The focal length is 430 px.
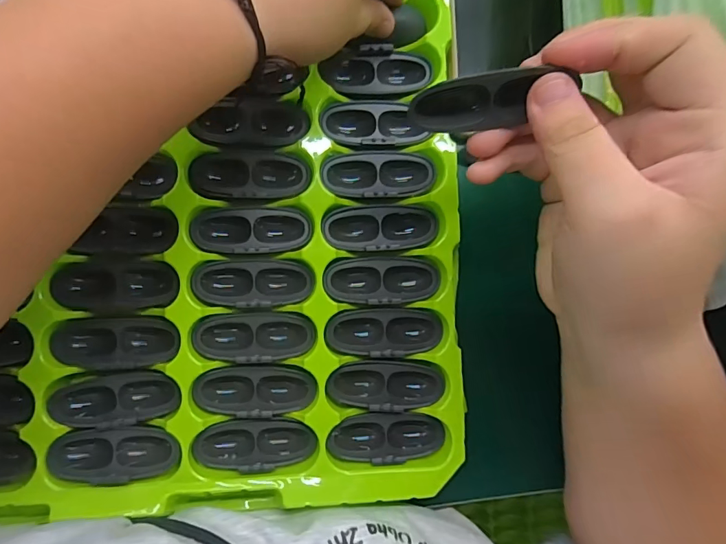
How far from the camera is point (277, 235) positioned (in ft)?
0.806

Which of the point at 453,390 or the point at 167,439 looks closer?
the point at 167,439

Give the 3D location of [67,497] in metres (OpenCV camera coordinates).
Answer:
(-0.155, 0.119, 0.209)

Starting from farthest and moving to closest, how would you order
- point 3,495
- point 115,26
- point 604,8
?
1. point 604,8
2. point 3,495
3. point 115,26

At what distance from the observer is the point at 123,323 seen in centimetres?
22.8

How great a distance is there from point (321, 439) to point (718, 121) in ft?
0.715

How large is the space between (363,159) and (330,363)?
121mm

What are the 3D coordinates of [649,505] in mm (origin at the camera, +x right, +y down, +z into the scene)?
(136, 113, 223)

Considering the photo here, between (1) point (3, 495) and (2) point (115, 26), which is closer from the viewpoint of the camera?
(2) point (115, 26)

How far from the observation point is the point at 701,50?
15.5cm

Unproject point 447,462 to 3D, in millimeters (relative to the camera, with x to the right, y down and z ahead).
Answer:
(47, 108, 250)

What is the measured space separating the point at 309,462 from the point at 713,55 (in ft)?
0.801

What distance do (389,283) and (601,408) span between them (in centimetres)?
12.1

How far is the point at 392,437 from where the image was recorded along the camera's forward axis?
0.255 metres

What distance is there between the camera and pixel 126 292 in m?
0.228

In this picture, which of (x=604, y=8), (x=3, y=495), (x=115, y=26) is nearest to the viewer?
(x=115, y=26)

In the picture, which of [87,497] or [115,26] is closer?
[115,26]

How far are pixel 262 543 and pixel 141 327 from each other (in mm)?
131

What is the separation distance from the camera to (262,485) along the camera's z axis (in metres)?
0.229

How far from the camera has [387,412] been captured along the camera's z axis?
252 millimetres

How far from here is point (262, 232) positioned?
0.801 feet

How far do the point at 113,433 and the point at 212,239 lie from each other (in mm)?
120

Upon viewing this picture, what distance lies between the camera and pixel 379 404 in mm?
252
